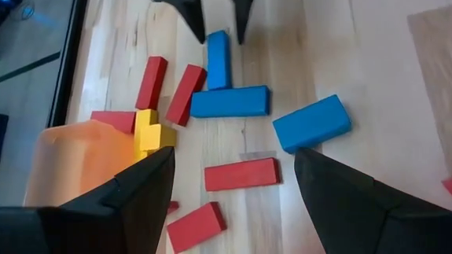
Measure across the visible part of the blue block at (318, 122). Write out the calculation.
Physical size ≈ 6.0 cm
Edges: (279, 140), (345, 111)
Apparent size = √((345 − 279)² + (140 − 111)²) = 72 px
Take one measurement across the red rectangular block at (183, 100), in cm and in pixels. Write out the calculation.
Physical size ≈ 7.4 cm
Edges: (174, 123), (198, 67)
Apparent size = √((198 − 174)² + (123 − 67)²) = 61 px
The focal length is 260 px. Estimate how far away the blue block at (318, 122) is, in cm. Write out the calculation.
Distance from the camera = focal length × physical size ÷ apparent size = 260 × 6.0 ÷ 72 = 21.7 cm
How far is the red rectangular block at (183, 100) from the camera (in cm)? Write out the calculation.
Distance from the camera = focal length × physical size ÷ apparent size = 260 × 7.4 ÷ 61 = 31.5 cm
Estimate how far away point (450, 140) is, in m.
0.20
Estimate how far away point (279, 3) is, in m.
0.30
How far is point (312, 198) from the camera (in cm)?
9.2
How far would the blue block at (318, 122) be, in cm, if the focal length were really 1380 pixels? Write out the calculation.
Distance from the camera = focal length × physical size ÷ apparent size = 1380 × 6.0 ÷ 72 = 115.0 cm
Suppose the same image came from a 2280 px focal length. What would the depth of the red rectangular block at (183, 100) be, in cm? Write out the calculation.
Distance from the camera = focal length × physical size ÷ apparent size = 2280 × 7.4 ÷ 61 = 276.6 cm
